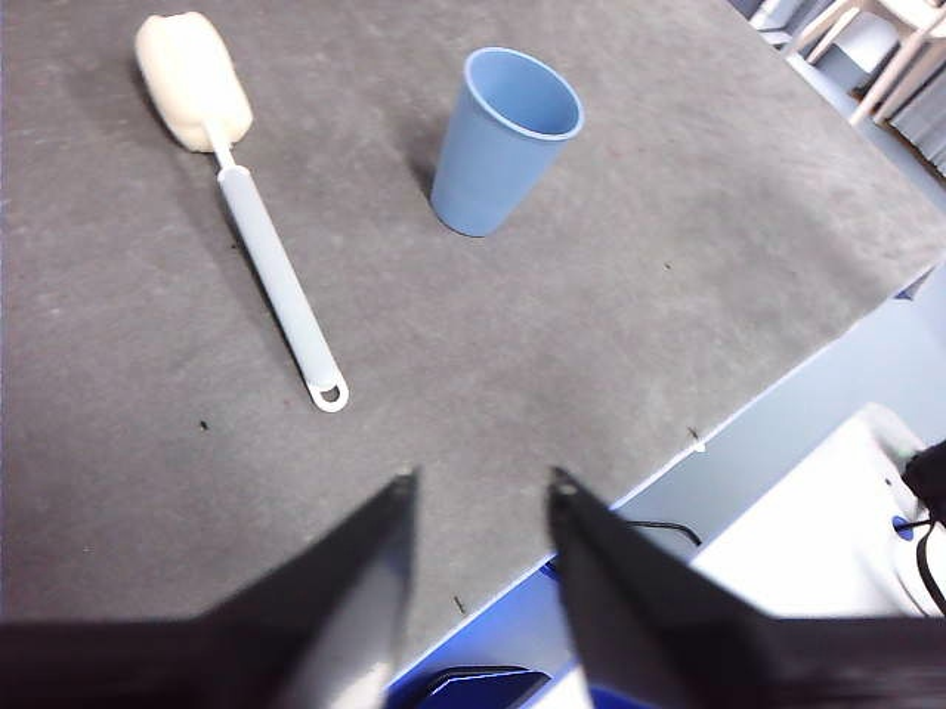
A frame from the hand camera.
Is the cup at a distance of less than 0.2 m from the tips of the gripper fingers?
No.
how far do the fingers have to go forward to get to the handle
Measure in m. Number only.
0.250
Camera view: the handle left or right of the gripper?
left
